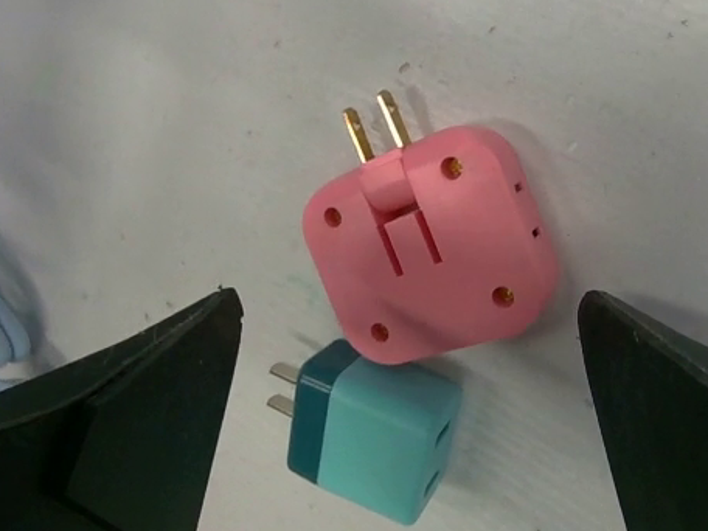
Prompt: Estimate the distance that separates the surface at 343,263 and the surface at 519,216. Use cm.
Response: 5.4 centimeters

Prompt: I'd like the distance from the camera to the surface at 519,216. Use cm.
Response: 14.5 centimeters

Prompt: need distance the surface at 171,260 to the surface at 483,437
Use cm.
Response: 13.0 centimeters

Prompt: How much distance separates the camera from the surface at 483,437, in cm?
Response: 18.6 centimeters

